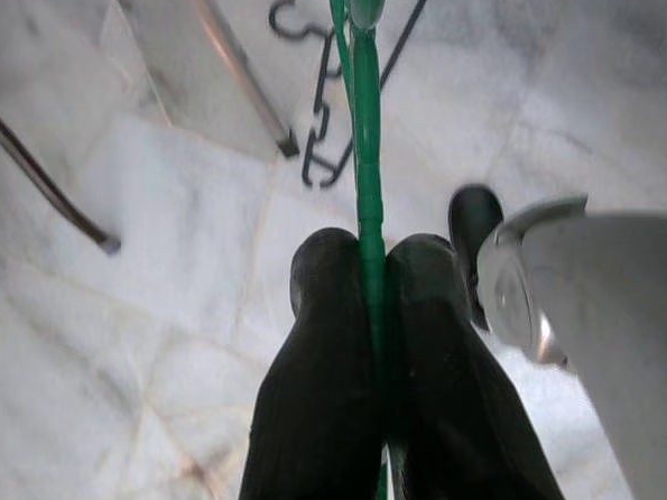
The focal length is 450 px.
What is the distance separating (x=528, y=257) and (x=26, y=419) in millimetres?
882

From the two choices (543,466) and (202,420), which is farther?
(202,420)

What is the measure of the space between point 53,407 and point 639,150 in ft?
3.096

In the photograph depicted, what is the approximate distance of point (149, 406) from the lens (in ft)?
2.309

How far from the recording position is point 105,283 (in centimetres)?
67.5

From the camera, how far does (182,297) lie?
653mm

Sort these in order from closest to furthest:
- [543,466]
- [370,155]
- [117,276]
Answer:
[543,466] → [370,155] → [117,276]

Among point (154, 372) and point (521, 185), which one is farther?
point (154, 372)

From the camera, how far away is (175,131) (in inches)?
24.11

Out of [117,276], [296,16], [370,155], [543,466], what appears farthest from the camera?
[117,276]

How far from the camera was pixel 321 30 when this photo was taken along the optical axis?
0.548 metres

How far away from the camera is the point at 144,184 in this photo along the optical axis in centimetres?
63.4

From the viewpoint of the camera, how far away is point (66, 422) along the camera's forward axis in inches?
29.52

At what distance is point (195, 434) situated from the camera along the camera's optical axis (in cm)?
69.4

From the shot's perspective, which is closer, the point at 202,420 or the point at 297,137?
the point at 297,137

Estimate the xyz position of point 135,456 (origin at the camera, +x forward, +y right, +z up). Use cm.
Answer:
(73.0, -32.5, -33.9)

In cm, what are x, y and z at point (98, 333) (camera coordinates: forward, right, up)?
(69.7, -36.7, -13.0)

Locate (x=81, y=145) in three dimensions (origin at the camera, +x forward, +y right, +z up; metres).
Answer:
(0.640, -0.359, 0.149)

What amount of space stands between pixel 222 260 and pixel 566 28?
1.701 feet

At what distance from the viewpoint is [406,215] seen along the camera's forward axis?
1.884 feet

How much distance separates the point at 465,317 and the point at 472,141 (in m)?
0.521

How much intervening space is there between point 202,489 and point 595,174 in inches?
28.57

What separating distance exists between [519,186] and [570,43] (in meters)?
0.172
